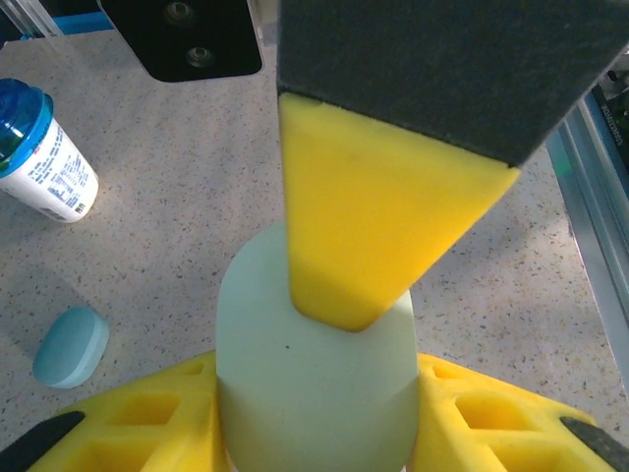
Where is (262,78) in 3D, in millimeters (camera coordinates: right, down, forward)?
(-60, -183, 444)

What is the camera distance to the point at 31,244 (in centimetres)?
37.1

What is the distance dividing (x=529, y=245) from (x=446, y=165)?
292 mm

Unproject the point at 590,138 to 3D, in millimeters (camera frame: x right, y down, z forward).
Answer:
(252, -89, 346)

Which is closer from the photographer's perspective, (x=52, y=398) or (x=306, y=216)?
(x=306, y=216)

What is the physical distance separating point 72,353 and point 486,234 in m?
0.329

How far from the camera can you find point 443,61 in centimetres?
3.9

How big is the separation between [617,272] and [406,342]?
29.4 centimetres

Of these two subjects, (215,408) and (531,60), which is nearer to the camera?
(531,60)

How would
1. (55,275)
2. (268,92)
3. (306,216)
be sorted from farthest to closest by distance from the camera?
(268,92) → (55,275) → (306,216)

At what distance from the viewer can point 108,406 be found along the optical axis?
0.063 meters

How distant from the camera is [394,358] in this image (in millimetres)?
72

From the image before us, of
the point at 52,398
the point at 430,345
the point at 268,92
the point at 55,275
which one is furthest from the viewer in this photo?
the point at 268,92

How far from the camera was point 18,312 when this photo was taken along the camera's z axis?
0.334 meters

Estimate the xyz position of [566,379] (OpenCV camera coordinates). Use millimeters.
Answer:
(164, 93, 246)

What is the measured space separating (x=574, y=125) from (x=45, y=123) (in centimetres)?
47.2

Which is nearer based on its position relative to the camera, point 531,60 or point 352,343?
point 531,60

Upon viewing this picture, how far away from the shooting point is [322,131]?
47mm

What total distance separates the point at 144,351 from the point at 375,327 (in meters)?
0.278

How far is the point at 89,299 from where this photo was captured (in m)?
0.330

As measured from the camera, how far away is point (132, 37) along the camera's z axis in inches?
4.82

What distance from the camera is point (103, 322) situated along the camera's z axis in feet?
0.998
